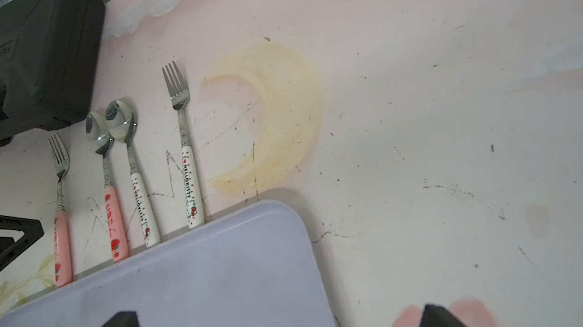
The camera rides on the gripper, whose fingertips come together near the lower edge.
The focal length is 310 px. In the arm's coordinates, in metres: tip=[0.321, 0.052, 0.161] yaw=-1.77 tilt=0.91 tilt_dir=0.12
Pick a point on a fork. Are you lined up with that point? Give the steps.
Fork: pixel (178, 90)
Going straight down, the gripper lands at: (352, 303)
Offset right in the picture ≈ -0.181 m
Offset up in the picture ≈ 0.203 m
Picture right, in the arm's axes = (cos(yaw), sin(yaw)) = (cos(-1.77), sin(-1.77)) = (-0.198, -0.980)
Picture up, in the arm's axes = (-sin(yaw), cos(yaw)) = (0.980, -0.198)
Move = offset right × picture right + offset up × picture up = -0.181 × (-0.198, -0.980) + 0.203 × (0.980, -0.198) = (0.235, 0.137) m
Target = tip + move = (0.321, 0.052) + (0.235, 0.137) = (0.556, 0.189) m
Distance to move = √(0.235² + 0.137²) = 0.272 m
Lined up (within 0.02 m)? 0.272 ≥ 0.02, so no
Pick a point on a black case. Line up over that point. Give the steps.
Black case: pixel (20, 83)
Going straight down, the gripper lands at: (352, 303)
Offset right in the picture ≈ -0.360 m
Offset up in the picture ≈ 0.214 m
Picture right, in the arm's axes = (cos(yaw), sin(yaw)) = (cos(-1.77), sin(-1.77)) = (-0.198, -0.980)
Picture up, in the arm's axes = (-sin(yaw), cos(yaw)) = (0.980, -0.198)
Move = offset right × picture right + offset up × picture up = -0.360 × (-0.198, -0.980) + 0.214 × (0.980, -0.198) = (0.281, 0.310) m
Target = tip + move = (0.321, 0.052) + (0.281, 0.310) = (0.602, 0.362) m
Distance to move = √(0.281² + 0.310²) = 0.418 m
Lined up to begin with (within 0.02 m)? 0.418 ≥ 0.02, so no
